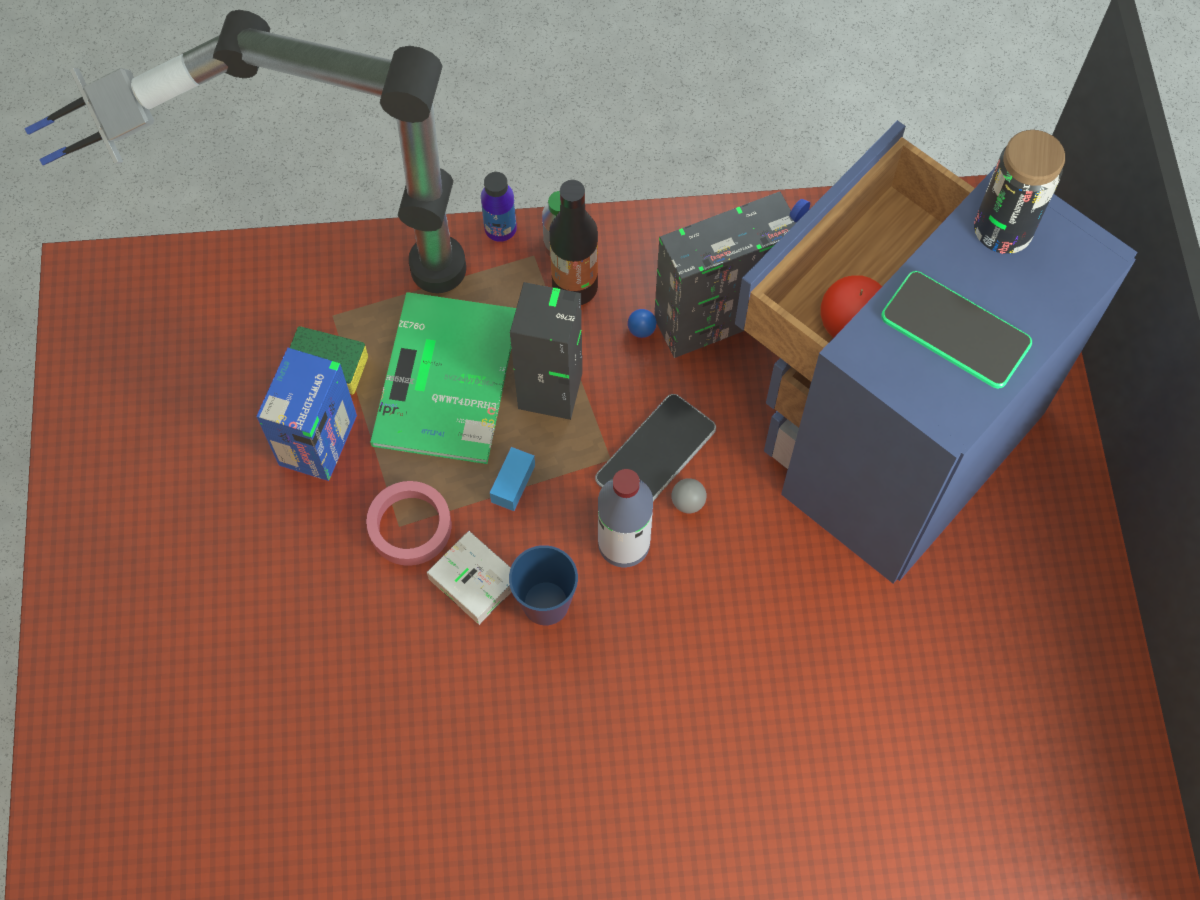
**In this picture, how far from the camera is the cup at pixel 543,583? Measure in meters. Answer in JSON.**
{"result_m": 2.00}

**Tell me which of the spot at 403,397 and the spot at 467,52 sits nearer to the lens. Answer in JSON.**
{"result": "spot at 403,397"}

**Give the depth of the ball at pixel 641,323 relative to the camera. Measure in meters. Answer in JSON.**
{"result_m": 2.10}

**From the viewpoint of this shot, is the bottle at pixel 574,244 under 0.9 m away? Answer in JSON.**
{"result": false}

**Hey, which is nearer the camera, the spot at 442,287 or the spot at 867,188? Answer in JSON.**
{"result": "spot at 867,188"}

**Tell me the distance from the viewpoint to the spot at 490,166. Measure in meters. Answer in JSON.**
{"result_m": 3.33}

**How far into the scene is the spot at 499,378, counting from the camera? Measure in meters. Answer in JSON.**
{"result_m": 2.10}

